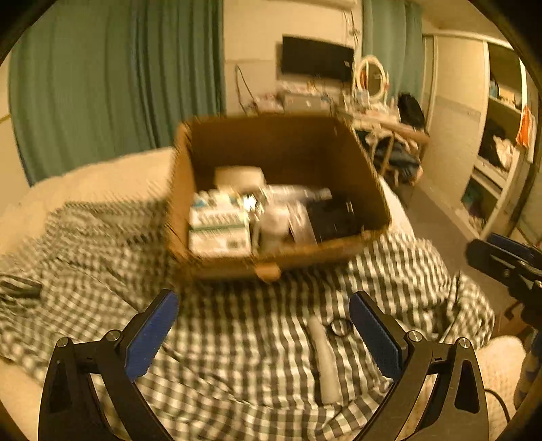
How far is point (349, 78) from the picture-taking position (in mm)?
1487

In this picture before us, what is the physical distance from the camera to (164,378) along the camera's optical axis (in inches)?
6.81

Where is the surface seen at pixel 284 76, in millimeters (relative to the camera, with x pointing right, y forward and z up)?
(191, 1522, 1432)

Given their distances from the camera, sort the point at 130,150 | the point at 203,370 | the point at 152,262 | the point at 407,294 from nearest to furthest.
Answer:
the point at 203,370 → the point at 407,294 → the point at 152,262 → the point at 130,150

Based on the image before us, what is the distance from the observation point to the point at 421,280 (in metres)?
0.27

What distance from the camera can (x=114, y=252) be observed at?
307 mm

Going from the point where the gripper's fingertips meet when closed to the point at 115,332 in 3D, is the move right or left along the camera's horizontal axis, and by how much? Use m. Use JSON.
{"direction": "left", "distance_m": 0.061}

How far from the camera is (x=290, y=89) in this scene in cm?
152.5

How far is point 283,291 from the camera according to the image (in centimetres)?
28.5

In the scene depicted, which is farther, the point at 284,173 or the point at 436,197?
the point at 436,197

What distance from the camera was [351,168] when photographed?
293mm

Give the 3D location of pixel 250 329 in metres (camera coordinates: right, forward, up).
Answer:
(-0.017, 0.251, -0.126)

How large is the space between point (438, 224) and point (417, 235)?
1.348 feet

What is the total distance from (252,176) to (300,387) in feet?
0.99

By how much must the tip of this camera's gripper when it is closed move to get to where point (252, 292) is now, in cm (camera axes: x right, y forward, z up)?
(-1.5, 15.1, -4.9)

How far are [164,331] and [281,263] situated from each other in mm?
131

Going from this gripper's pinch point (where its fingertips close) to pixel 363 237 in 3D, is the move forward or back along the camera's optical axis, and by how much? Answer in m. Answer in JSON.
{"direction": "forward", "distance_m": 0.073}

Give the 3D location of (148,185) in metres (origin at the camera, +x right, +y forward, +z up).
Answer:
(-0.237, 0.375, 0.097)

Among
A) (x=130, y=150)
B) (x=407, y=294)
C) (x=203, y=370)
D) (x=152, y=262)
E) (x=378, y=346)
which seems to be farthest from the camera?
(x=130, y=150)

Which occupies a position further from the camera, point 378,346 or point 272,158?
point 272,158

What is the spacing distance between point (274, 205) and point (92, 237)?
1.199ft

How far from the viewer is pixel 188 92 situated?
1617mm

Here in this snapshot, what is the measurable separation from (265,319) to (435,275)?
30.8 centimetres

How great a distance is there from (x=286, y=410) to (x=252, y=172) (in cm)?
33.2

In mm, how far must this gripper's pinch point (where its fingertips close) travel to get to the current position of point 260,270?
55

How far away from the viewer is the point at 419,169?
1.20 meters
